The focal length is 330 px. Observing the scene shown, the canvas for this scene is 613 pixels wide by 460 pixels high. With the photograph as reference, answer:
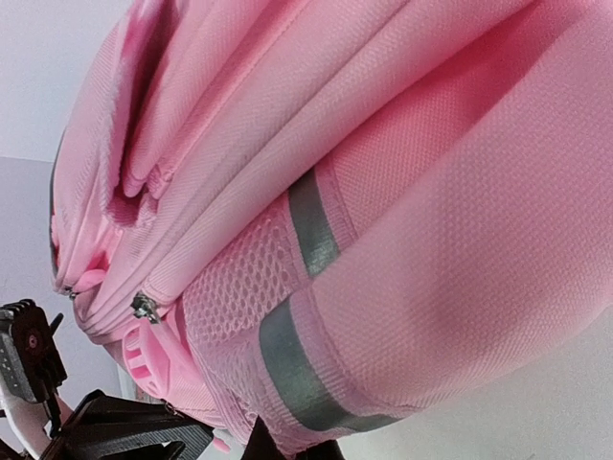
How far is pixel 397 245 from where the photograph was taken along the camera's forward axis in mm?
64

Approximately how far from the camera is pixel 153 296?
0.113 metres

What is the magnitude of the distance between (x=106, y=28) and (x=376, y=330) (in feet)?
2.062

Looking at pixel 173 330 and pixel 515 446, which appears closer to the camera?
pixel 515 446

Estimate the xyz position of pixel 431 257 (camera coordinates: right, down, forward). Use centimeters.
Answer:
(2.6, 0.5, 6.2)

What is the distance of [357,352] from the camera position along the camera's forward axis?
62 mm

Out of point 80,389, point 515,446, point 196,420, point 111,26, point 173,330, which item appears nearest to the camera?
point 515,446

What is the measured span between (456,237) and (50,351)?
20.7 centimetres

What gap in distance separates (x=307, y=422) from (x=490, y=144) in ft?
0.234

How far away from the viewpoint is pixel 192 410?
0.439ft

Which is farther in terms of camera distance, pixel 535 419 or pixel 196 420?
pixel 196 420

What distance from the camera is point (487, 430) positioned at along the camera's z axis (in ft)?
0.287

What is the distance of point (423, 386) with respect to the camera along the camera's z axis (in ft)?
0.206

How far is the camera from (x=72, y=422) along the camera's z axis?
0.456 feet

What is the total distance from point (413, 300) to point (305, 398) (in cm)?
3.1

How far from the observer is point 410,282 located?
63 millimetres

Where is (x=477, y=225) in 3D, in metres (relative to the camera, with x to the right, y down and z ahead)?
(0.035, -0.001, 0.058)
